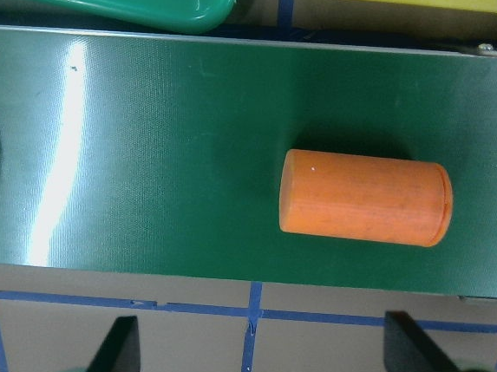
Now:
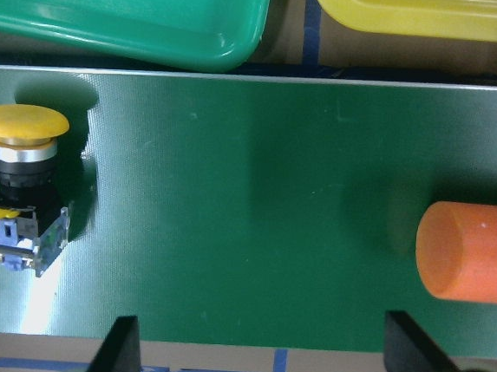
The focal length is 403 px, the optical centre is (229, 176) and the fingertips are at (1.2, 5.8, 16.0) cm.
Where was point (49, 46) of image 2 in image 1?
[40, 6]
